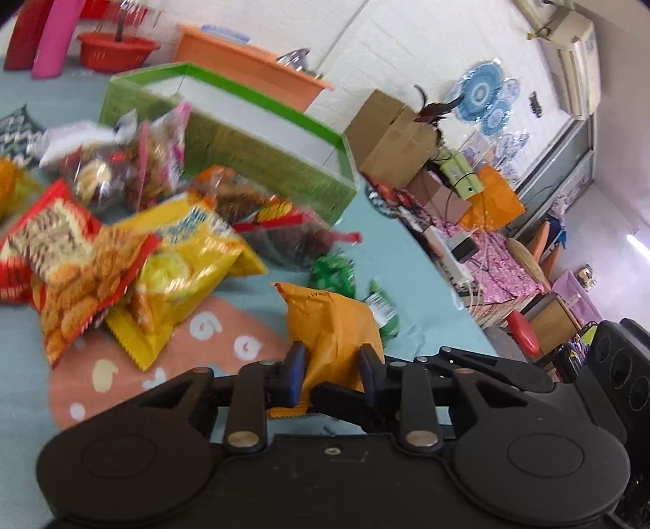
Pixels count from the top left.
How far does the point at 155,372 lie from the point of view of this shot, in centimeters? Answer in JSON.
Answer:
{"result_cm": 13.1}
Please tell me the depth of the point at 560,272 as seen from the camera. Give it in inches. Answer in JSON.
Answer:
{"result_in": 105.8}
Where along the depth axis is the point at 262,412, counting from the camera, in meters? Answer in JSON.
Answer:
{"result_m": 0.071}
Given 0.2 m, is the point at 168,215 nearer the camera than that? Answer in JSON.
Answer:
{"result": true}
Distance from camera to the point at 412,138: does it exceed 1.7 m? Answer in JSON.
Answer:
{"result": false}
